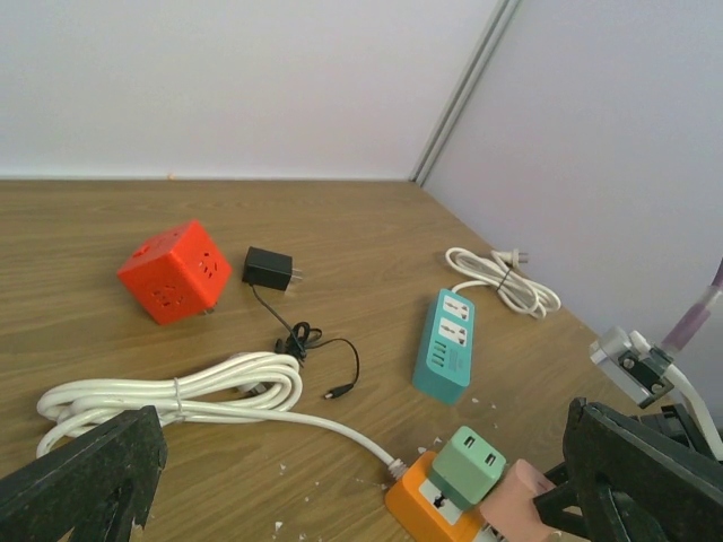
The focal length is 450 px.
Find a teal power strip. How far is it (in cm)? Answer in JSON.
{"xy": [443, 369], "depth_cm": 44.1}
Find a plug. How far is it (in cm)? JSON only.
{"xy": [267, 268], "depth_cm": 46.5}
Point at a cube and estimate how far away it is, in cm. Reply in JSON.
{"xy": [176, 273], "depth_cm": 35.0}
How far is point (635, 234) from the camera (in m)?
0.69
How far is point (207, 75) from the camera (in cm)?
53.3
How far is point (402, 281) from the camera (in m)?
0.60
